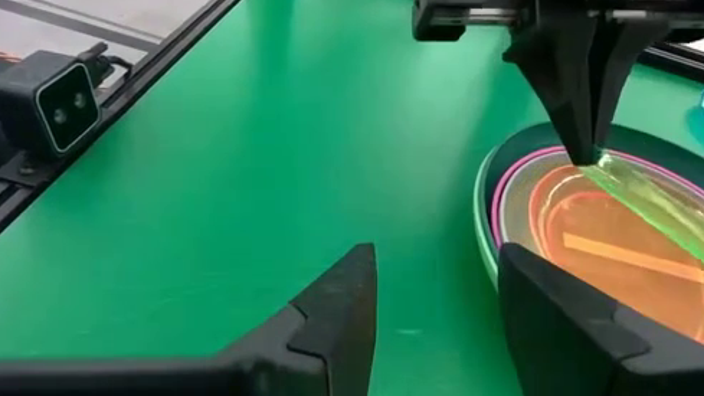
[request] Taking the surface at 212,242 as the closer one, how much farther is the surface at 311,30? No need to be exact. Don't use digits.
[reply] Nineteen centimetres.
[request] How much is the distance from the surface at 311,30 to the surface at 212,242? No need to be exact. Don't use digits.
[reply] Twenty-eight centimetres.
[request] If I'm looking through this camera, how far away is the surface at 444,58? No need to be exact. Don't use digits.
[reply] Forty-eight centimetres.
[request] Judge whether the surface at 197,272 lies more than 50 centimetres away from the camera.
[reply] No.
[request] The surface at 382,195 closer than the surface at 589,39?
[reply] No.
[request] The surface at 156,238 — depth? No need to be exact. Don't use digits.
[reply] Twenty-seven centimetres.
